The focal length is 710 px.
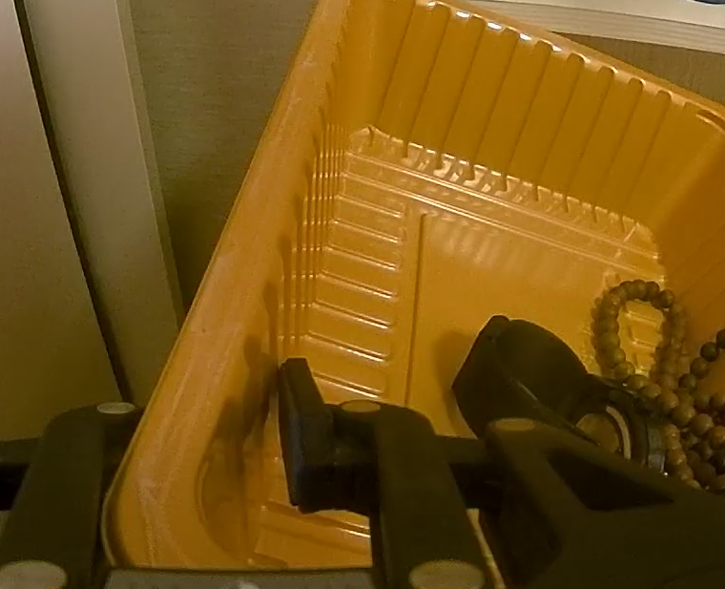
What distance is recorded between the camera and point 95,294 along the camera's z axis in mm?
545

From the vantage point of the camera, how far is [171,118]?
0.484 meters

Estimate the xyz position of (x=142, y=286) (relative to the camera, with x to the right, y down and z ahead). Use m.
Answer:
(-0.173, -0.004, 0.539)

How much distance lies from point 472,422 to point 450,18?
172 millimetres

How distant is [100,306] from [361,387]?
1.319ft

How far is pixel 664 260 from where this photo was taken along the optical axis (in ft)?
1.040

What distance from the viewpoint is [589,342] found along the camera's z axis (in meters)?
0.264

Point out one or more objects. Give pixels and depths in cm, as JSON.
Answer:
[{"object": "orange tray", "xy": [590, 56], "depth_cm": 29.6}]

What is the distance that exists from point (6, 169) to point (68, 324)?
14.8 cm

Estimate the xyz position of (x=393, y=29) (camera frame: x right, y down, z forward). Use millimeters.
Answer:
(15, -112, 288)

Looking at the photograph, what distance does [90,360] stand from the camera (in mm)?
540

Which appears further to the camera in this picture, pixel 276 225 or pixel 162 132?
pixel 162 132

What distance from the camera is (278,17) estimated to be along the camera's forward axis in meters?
0.427

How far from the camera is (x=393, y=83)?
0.302 meters

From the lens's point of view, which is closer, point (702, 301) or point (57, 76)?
point (702, 301)

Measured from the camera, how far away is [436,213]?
11.41 inches

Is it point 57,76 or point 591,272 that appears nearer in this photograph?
point 591,272

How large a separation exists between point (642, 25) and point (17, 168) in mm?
371
